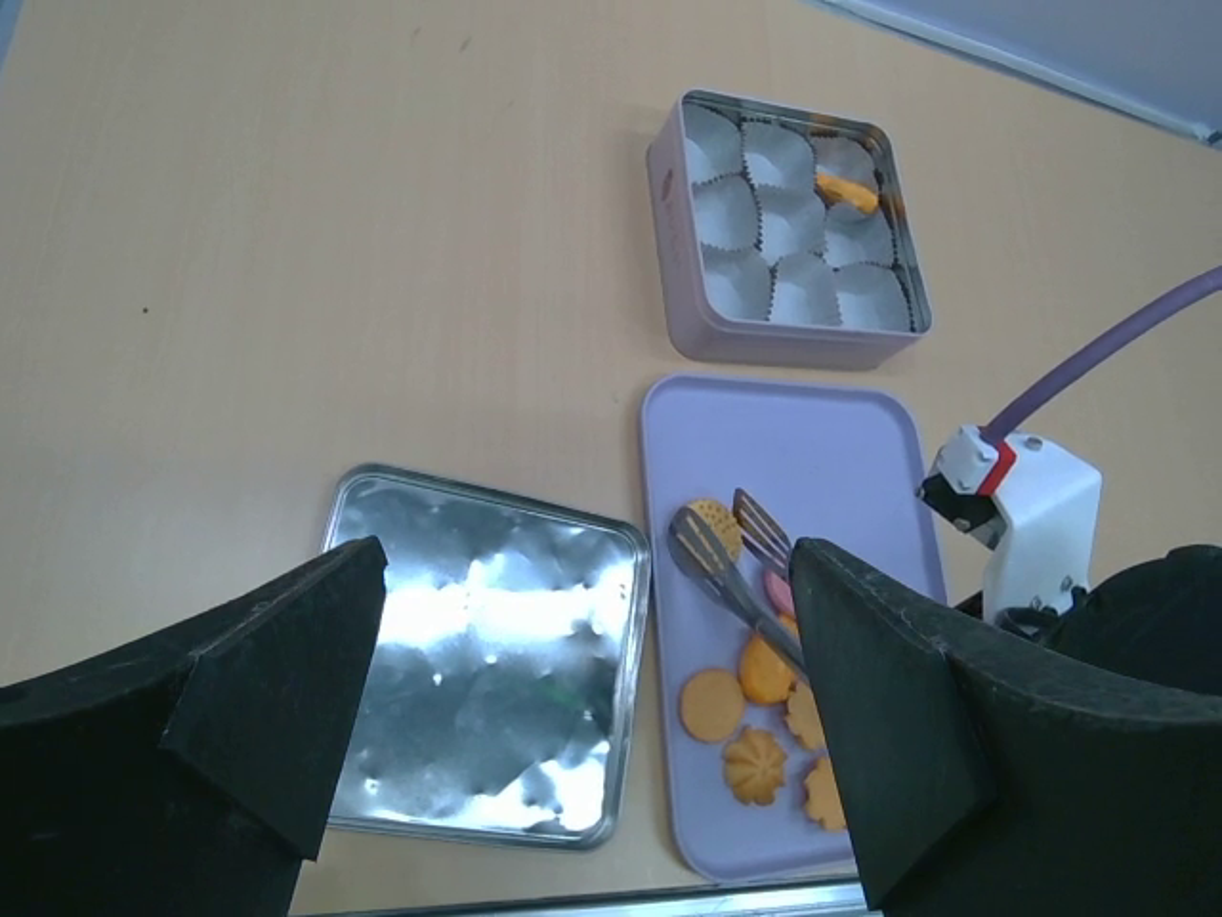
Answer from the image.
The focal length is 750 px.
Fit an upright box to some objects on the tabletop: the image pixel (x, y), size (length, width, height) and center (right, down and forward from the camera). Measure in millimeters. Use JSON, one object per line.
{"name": "square metal tin", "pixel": [694, 327], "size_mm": [184, 182, 41], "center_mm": [120, -153, 538]}

